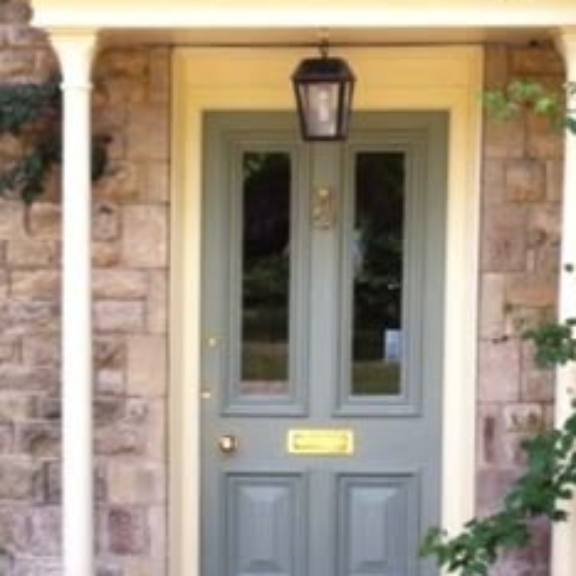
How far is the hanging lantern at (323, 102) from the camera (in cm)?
421.9
